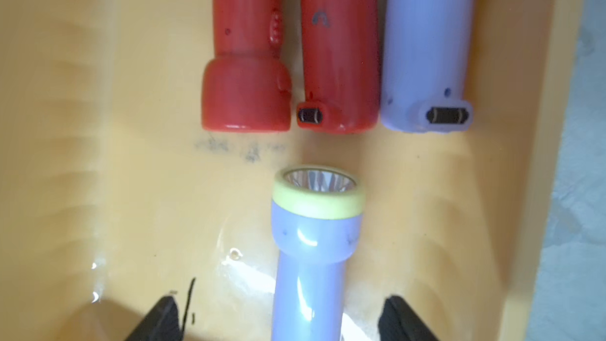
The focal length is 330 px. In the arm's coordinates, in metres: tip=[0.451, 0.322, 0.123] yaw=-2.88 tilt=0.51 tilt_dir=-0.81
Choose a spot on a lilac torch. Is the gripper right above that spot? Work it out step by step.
Lilac torch: at (310, 289)
Spot straight below the gripper: (315, 250)
Error right in the picture ≈ -0.003 m
Error up in the picture ≈ -0.019 m
Picture right, in the arm's axes = (cos(yaw), sin(yaw)) = (cos(-2.88), sin(-2.88)) = (-0.966, -0.259)
Picture up, in the arm's axes = (-sin(yaw), cos(yaw)) = (0.259, -0.966)
Move = error right × picture right + error up × picture up = -0.003 × (-0.966, -0.259) + (-0.019) × (0.259, -0.966) = (-0.002, 0.019) m
Target = tip + move = (0.451, 0.322) + (-0.002, 0.019) = (0.449, 0.341) m
Distance to move = √((-0.002)² + 0.019²) = 0.019 m
Lined up (within 0.02 m)? 0.019 < 0.02, so yes
